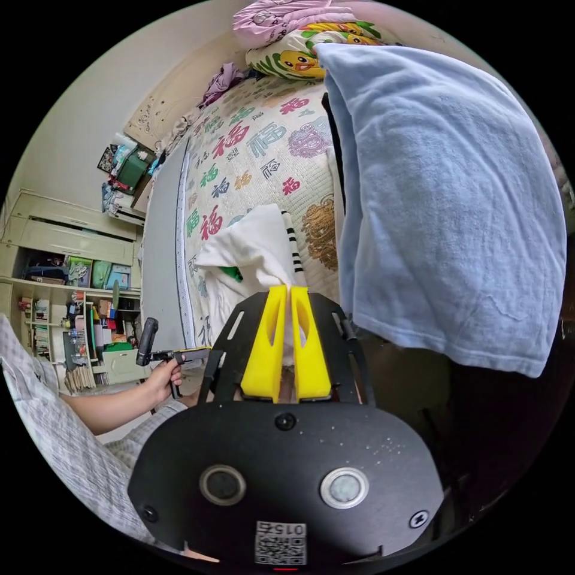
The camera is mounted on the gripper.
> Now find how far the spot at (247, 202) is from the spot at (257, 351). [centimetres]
approx. 47.0 centimetres
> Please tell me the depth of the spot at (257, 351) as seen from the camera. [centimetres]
approx. 7.4 centimetres
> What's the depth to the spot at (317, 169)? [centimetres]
approx. 35.1 centimetres
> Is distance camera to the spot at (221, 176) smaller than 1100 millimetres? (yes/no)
yes
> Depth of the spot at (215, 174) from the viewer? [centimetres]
approx. 53.3 centimetres
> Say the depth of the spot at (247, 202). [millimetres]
approx. 434 millimetres
